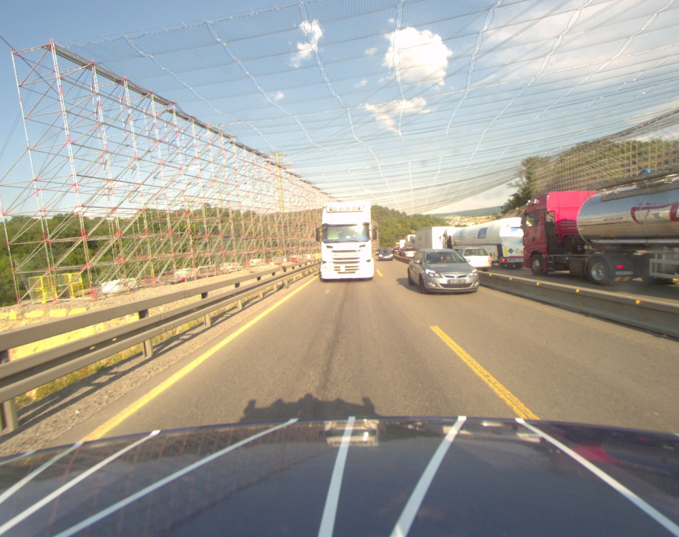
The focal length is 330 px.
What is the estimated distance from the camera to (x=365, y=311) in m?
8.73

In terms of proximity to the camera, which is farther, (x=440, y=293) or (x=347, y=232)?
(x=347, y=232)

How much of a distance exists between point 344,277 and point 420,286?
4609 mm

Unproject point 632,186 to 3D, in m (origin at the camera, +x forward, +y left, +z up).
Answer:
(10.16, -9.62, 2.66)

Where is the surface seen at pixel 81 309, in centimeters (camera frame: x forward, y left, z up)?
(1997, 1510, -240)

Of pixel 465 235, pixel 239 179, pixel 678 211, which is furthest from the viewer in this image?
pixel 239 179

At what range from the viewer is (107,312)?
19736 millimetres

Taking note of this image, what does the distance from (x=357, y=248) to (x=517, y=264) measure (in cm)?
1219

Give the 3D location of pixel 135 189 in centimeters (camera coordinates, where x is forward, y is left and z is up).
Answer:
(2966, 1812, 709)

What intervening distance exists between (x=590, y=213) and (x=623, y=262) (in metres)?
2.16

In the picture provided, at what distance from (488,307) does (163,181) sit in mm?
34028

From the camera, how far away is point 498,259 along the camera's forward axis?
1941cm

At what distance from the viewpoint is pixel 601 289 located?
10942 mm

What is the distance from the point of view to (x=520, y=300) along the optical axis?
9176 millimetres

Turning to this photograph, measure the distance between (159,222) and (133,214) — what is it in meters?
6.76

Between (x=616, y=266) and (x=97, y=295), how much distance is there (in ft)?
104

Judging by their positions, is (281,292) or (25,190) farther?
(25,190)

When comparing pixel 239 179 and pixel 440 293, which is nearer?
pixel 440 293

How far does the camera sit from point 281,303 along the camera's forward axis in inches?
410

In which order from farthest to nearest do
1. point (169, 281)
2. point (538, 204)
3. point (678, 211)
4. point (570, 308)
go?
point (169, 281)
point (538, 204)
point (678, 211)
point (570, 308)

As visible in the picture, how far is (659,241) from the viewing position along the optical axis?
902cm

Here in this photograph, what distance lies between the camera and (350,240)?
15012mm

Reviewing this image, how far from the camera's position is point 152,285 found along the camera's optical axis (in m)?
29.5
